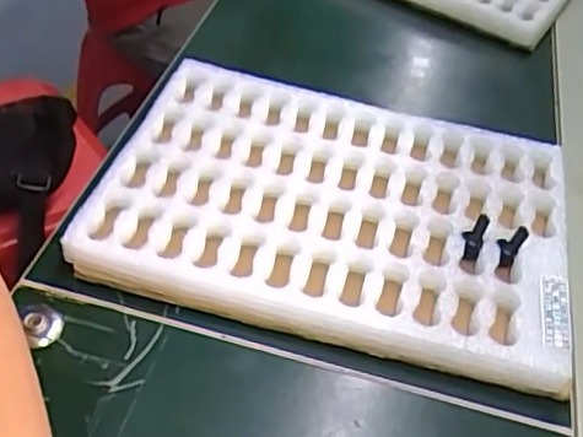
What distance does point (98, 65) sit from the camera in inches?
46.39

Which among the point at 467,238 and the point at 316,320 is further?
the point at 467,238

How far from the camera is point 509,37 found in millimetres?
616

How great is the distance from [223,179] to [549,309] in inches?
7.75

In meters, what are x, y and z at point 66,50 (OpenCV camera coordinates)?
(-0.380, -0.283, 1.190)

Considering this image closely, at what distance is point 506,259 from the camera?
0.41m

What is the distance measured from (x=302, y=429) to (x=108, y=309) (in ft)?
0.40

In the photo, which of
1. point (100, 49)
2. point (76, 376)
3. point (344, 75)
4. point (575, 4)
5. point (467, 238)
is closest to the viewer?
point (76, 376)

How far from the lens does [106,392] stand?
342 millimetres

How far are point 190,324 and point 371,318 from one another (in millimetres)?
96

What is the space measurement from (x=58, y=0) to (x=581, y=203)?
93.9 centimetres

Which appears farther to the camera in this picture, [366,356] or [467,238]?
[467,238]

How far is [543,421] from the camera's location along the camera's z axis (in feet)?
1.17

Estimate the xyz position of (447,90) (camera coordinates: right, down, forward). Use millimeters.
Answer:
(123, -101, 558)

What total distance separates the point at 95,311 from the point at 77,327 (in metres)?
0.01

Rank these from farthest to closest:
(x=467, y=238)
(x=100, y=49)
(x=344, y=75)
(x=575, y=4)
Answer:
(x=100, y=49) → (x=575, y=4) → (x=344, y=75) → (x=467, y=238)

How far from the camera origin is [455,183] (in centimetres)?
44.5

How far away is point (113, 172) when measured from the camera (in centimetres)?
41.2

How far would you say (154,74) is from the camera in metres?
1.00

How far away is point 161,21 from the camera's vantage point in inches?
38.24

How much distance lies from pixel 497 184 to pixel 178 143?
20.2 cm

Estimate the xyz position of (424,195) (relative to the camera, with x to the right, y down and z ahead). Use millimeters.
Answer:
(82, -14, 437)
